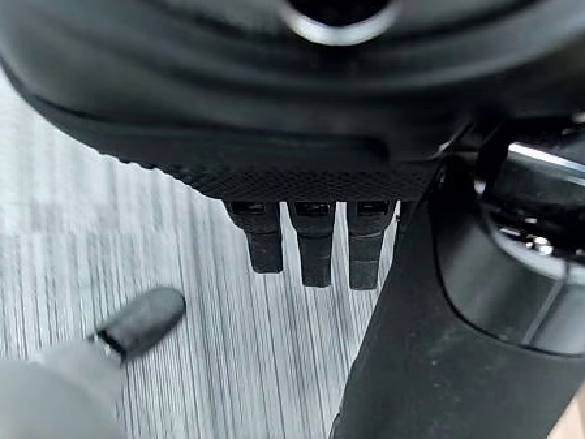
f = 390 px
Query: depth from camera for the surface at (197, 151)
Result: roughly 0.074 meters
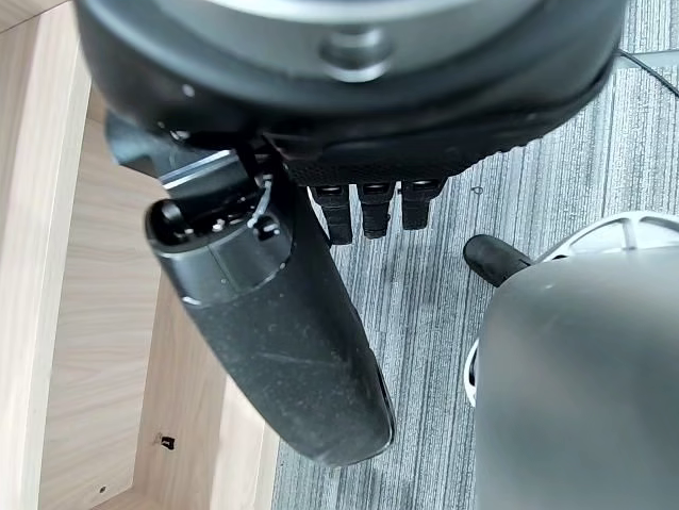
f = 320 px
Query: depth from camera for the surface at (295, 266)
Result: roughly 0.066 meters
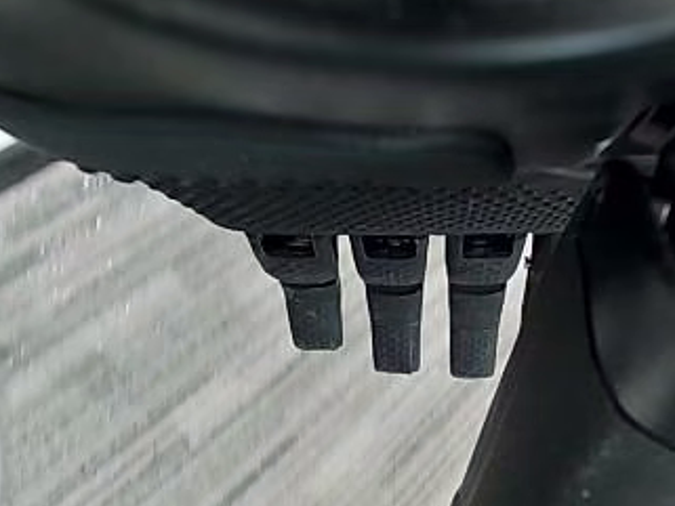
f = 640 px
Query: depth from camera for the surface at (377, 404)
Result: roughly 0.686 meters
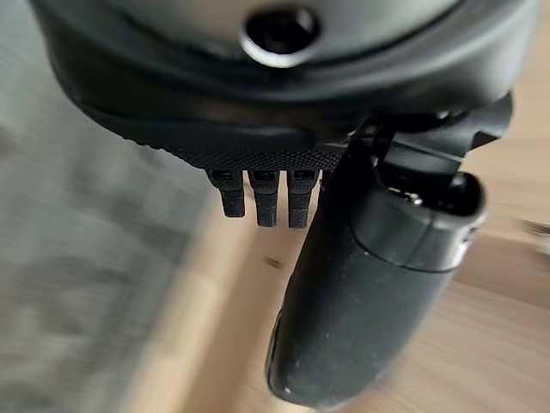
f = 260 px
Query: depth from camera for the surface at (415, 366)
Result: roughly 0.304 meters
